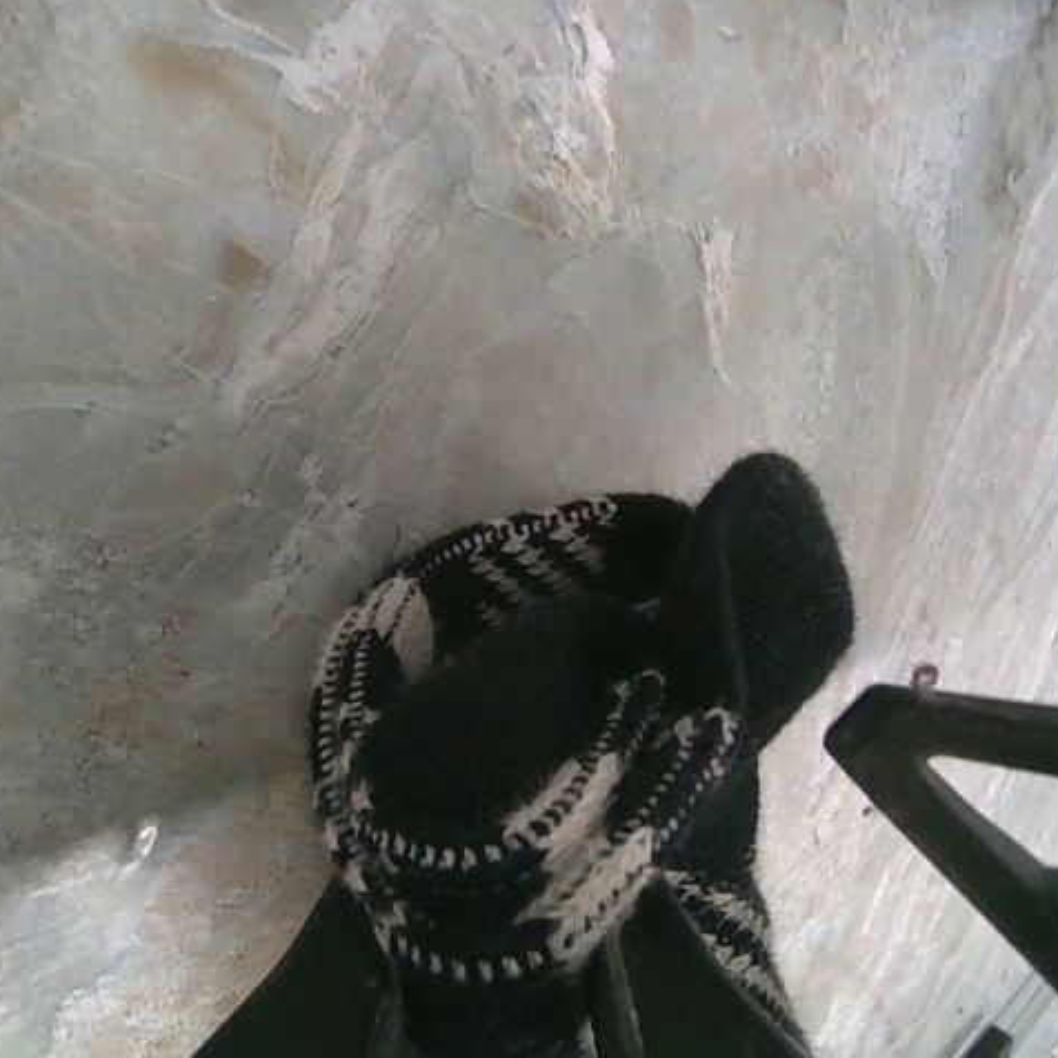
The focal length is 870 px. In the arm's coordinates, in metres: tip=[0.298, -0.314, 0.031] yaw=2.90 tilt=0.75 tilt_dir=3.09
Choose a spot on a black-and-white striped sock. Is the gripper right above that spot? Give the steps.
Black-and-white striped sock: pixel (536, 756)
Going straight down, the gripper lands at: (366, 739)
Gap right in the image ≈ -0.006 m (measured parallel to the ground, though from here the point appears right of the landing spot)
Gap up in the image ≈ 0.018 m
Image right, in the arm's axes = (cos(yaw), sin(yaw)) = (cos(2.90), sin(2.90)) = (-0.971, 0.239)
Image up, in the arm's axes = (-sin(yaw), cos(yaw)) = (-0.239, -0.971)
Move = gap right × image right + gap up × image up = -0.006 × (-0.971, 0.239) + 0.018 × (-0.239, -0.971) = (0.002, -0.019) m
Target = tip + move = (0.298, -0.314) + (0.002, -0.019) = (0.300, -0.333) m
Length of the move = √(0.002² + (-0.019)²) = 0.019 m
Lined up (within 0.02 m)? 0.019 < 0.02, so yes
